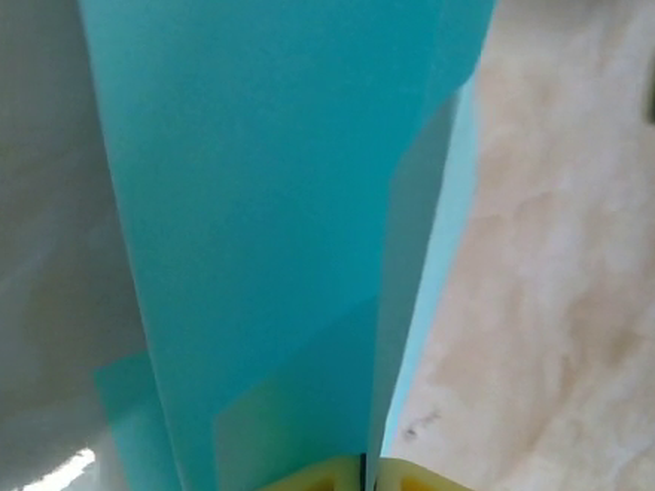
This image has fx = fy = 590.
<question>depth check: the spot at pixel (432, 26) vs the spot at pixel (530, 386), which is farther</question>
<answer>The spot at pixel (530, 386)</answer>
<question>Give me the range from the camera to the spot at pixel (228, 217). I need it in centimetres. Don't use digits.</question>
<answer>Eleven centimetres</answer>
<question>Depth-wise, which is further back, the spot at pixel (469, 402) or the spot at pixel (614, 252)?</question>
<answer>The spot at pixel (614, 252)</answer>
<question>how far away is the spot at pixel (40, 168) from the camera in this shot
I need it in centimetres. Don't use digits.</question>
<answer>Nine centimetres</answer>
